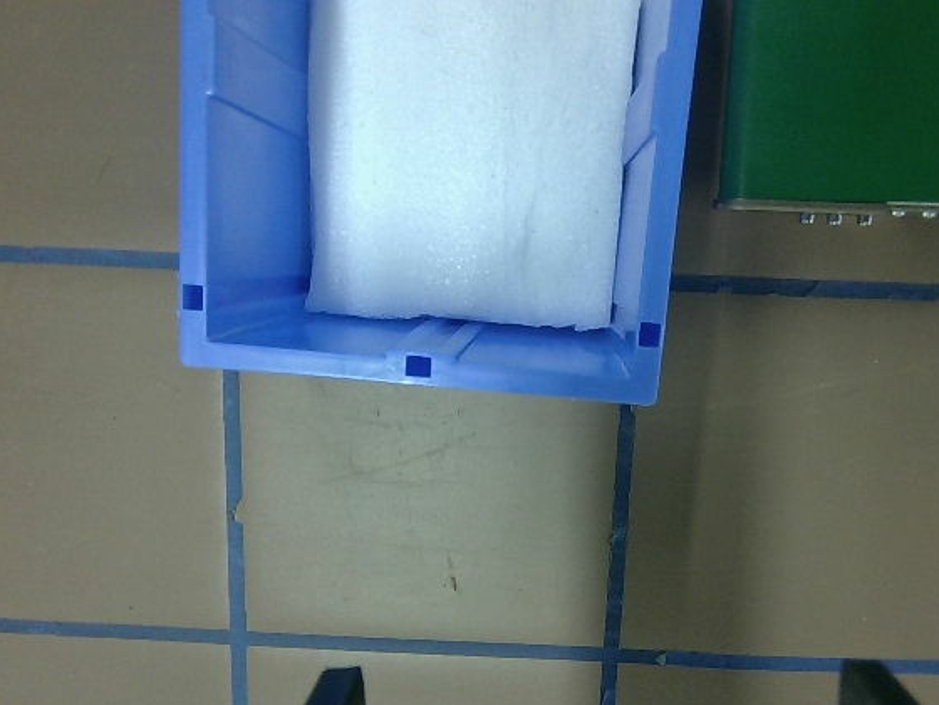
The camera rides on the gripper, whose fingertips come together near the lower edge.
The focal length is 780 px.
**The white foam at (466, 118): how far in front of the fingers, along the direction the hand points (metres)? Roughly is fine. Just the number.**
0.26

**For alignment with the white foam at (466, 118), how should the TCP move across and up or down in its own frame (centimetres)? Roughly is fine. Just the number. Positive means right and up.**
(-5, 18)

